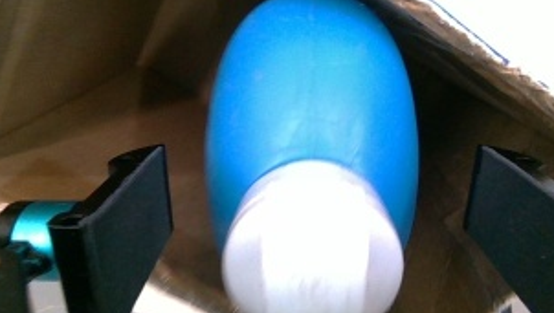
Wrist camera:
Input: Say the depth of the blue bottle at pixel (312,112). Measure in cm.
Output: 7.1 centimetres
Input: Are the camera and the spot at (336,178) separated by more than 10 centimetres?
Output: no
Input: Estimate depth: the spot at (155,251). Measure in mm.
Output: 92 millimetres
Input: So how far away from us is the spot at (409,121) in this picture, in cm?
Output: 8.0 centimetres
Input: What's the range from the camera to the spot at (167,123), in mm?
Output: 197 millimetres
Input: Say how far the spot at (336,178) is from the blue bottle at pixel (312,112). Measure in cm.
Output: 1.5 centimetres
